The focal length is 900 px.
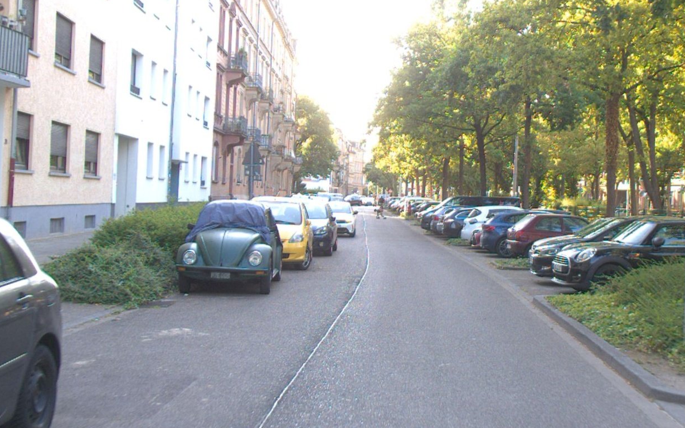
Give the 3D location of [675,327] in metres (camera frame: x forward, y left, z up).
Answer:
(9.42, -3.56, -1.16)

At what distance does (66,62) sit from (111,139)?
16.1ft

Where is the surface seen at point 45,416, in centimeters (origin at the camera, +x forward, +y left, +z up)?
(579, 185, -120)

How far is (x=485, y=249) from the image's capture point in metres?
32.5

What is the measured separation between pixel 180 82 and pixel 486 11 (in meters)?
20.7

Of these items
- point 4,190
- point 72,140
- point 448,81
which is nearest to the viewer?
point 4,190

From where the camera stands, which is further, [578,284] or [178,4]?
[178,4]

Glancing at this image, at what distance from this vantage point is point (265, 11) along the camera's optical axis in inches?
2846

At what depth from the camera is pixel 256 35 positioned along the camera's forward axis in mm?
67382

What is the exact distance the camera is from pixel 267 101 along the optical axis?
73.8m

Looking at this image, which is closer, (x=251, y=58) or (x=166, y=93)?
(x=166, y=93)

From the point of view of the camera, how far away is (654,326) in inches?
376

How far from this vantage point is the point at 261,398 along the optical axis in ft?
23.8

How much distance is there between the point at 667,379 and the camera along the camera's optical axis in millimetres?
7761

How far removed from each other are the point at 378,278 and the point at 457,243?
57.8ft

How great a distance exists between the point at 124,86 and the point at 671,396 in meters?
26.3

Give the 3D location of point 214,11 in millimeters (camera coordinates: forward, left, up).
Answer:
(48300, 6788, 10274)

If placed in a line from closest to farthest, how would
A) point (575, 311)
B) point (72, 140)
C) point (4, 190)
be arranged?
point (575, 311) → point (4, 190) → point (72, 140)

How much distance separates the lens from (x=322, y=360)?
29.7ft

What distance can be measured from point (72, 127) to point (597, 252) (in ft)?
52.4

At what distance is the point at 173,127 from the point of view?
3862cm

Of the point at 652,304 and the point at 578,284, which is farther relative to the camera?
the point at 578,284

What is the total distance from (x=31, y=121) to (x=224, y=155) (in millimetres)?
33134
